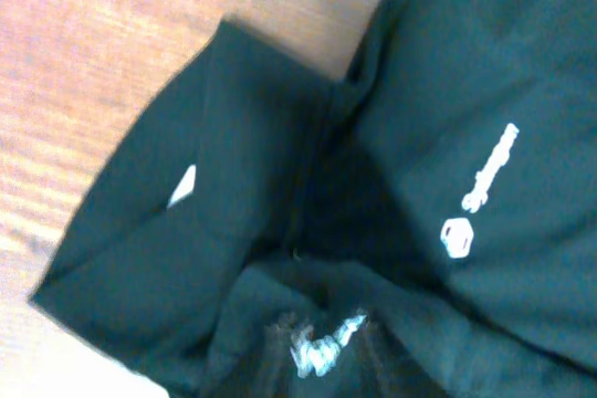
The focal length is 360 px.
(1) Verify: TCP axis passes within 2 cm of the fabric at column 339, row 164. (Y/N)
Solution: Y.
(2) I need the approach-axis distance from the fingertips to the fabric. Give it in cm. Round it. Reply in plain English.
Solution: Depth-wise, along the approach, the fabric lies in front of the fingers by 13 cm.
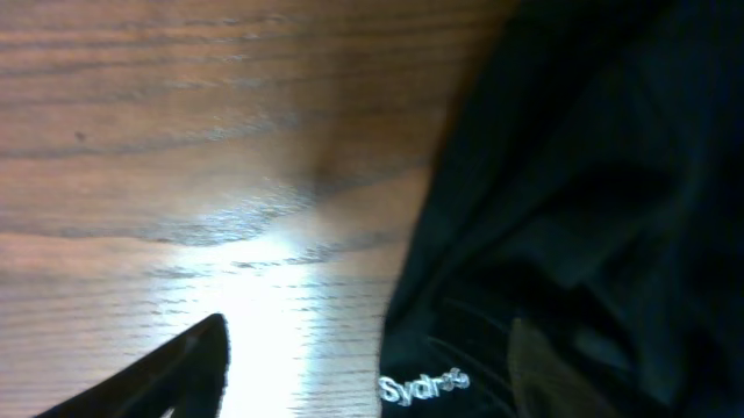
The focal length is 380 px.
(3) Verify: TCP axis passes within 4 cm of the dark fabric at column 582, row 218. (Y/N)
Solution: N.
(4) I need the approach-axis distance from the fingertips to the dark fabric at column 582, row 218. Give it in cm. Round it. Reply in plain English.
Solution: Depth-wise, along the approach, the dark fabric at column 582, row 218 lies in front of the fingers by 5 cm.
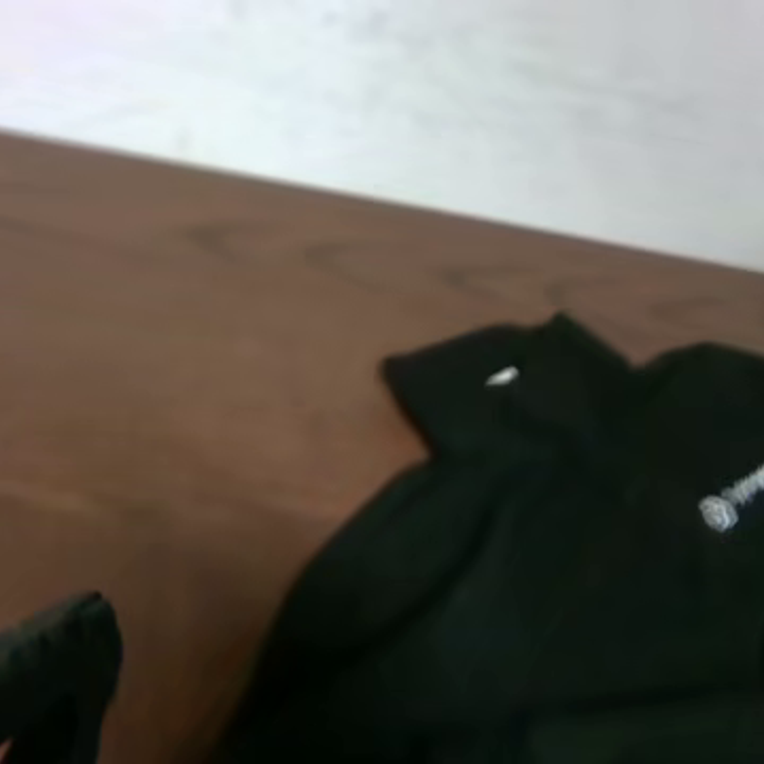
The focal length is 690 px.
(5) I need the approach-axis distance from the fingertips to the fabric at column 523, row 616. Give it in cm. Round it. Reply in plain English.
Solution: Depth-wise, along the approach, the fabric at column 523, row 616 lies in front of the fingers by 20 cm.
